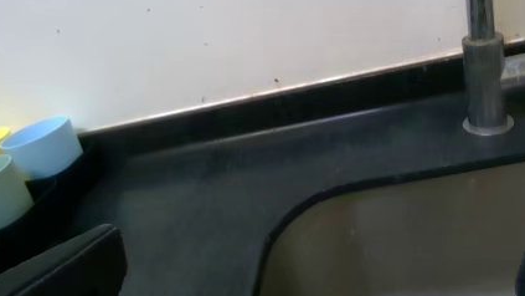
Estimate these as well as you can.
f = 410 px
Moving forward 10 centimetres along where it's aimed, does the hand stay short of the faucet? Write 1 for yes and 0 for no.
1
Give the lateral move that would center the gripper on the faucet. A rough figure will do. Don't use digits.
Right sixteen centimetres.
